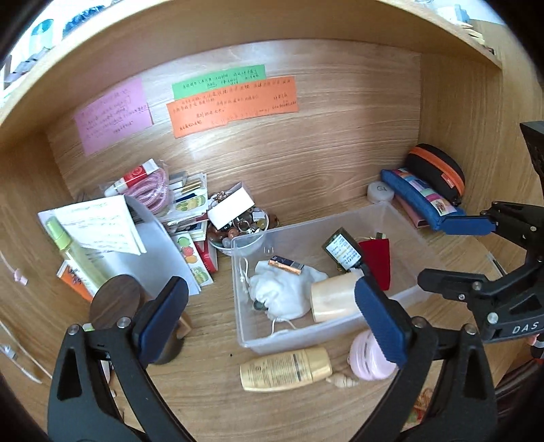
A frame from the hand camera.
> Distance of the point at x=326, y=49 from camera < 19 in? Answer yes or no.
Yes.
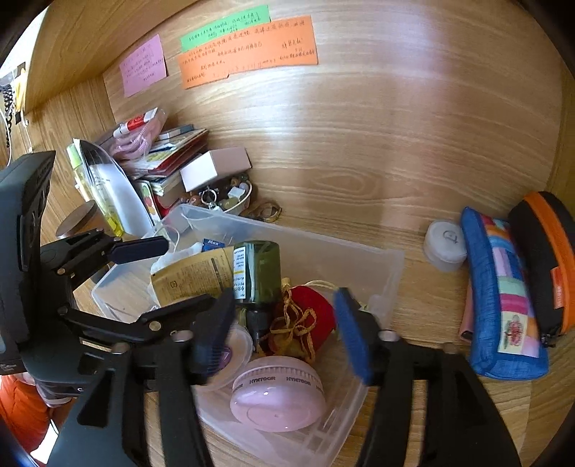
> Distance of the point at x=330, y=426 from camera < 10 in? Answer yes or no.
Yes.
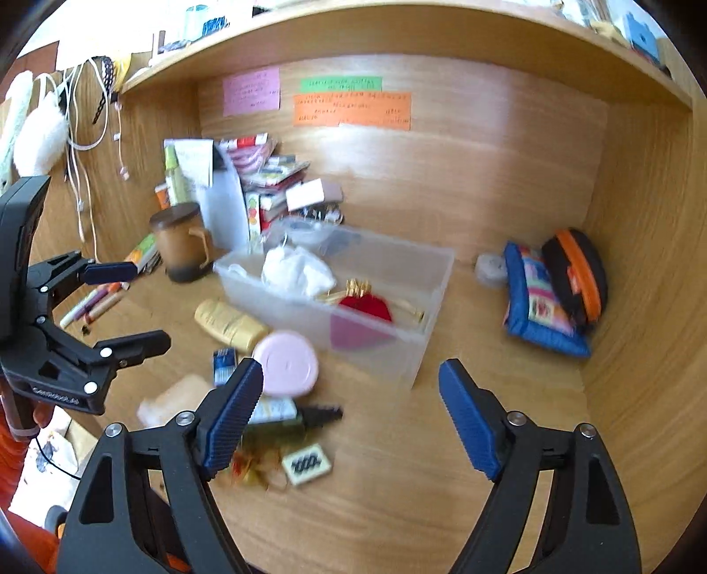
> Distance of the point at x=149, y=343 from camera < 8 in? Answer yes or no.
Yes.
